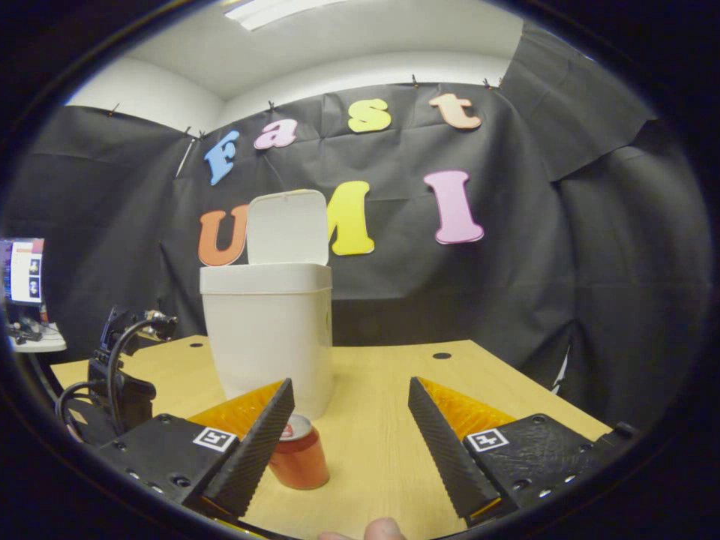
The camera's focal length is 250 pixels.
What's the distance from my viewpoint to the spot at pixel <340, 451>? About 0.235 meters.
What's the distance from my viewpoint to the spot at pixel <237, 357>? About 0.303 meters.
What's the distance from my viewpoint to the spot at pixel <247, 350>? About 0.303 meters.
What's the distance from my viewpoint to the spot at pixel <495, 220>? About 0.693 meters.
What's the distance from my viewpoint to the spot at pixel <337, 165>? About 0.866 meters.
